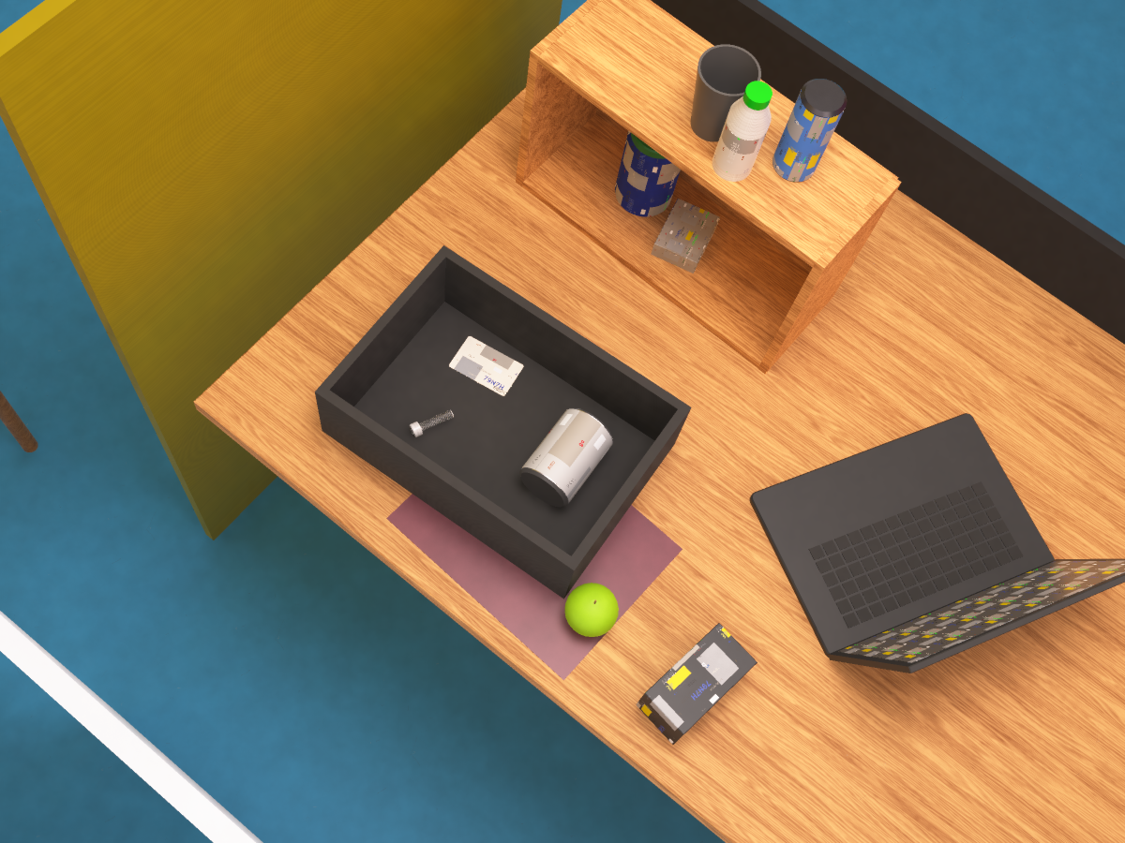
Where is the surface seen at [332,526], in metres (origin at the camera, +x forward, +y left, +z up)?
(2.394, 0.433, -0.198)

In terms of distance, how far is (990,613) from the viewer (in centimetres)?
148.6

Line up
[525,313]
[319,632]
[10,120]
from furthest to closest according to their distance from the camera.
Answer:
[319,632] > [525,313] > [10,120]

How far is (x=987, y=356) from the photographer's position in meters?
1.786

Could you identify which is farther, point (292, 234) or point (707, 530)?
point (292, 234)

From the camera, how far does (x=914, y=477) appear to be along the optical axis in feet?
5.531

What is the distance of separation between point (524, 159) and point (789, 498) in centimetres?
59.0

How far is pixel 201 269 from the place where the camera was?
168.4cm

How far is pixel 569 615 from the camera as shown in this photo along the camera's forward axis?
1.532 meters

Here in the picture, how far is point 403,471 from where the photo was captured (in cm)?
156.9

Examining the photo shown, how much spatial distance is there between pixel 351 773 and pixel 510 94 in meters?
1.208

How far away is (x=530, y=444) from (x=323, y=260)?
1.773 feet

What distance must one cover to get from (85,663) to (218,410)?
0.852 m

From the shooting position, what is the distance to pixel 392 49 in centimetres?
173.4

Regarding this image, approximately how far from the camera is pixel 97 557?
2326 mm

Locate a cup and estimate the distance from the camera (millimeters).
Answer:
[724,77], 1512 millimeters

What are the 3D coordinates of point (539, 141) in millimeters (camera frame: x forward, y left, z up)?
(1760, 32, 387)

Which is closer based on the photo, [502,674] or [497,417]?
[497,417]
